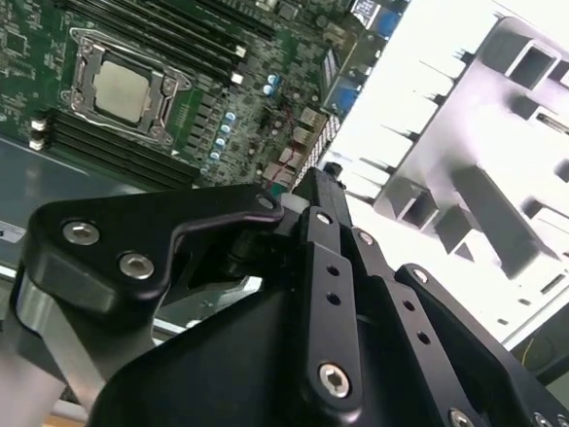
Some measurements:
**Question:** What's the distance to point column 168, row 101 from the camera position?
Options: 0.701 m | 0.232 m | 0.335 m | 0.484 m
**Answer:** 0.335 m

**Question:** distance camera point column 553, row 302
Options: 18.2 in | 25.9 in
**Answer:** 18.2 in

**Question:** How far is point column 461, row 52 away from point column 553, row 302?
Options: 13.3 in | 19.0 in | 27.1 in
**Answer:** 13.3 in

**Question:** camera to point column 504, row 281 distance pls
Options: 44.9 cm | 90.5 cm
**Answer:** 44.9 cm

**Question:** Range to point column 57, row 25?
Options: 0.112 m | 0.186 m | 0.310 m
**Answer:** 0.310 m

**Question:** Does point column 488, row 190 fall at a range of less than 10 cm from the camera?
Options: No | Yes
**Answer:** No

